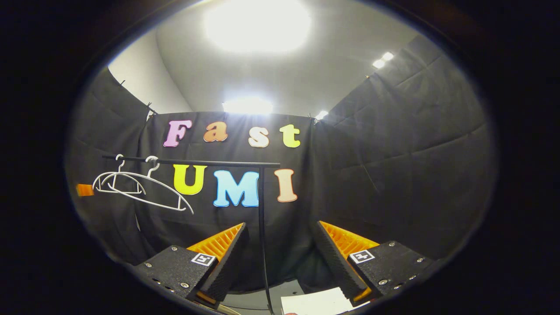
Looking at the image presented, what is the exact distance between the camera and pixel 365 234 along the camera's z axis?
20.13 inches

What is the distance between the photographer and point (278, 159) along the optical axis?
1.173 m

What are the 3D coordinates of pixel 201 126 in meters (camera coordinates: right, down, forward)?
(-0.757, -0.365, 1.134)

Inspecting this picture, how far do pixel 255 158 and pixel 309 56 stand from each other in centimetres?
195.0

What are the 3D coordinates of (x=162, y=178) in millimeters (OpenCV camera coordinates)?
(-992, 170, 860)

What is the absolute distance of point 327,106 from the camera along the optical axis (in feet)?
9.578

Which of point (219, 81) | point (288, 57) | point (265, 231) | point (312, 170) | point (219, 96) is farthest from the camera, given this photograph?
point (219, 96)

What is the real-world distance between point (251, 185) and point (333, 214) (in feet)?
2.078

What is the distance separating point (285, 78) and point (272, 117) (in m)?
1.376

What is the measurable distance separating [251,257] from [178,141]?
1.268 m

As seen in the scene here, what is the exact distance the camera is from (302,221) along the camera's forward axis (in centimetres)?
104.5

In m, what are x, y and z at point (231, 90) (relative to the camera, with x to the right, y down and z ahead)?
(-0.968, -1.539, 2.272)

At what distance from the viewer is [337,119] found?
3.300 feet

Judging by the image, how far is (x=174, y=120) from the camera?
107.5 centimetres

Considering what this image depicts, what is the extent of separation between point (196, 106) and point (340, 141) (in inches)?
125.70

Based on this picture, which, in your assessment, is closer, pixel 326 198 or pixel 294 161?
pixel 326 198

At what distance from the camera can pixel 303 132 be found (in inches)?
53.84

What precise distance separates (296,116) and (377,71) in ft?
3.331

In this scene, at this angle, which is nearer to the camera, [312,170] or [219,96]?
[312,170]

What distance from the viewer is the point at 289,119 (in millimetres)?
1406

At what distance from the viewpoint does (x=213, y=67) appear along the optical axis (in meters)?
1.603

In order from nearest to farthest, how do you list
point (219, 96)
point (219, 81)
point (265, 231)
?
point (265, 231) → point (219, 81) → point (219, 96)

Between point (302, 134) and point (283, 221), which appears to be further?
point (302, 134)
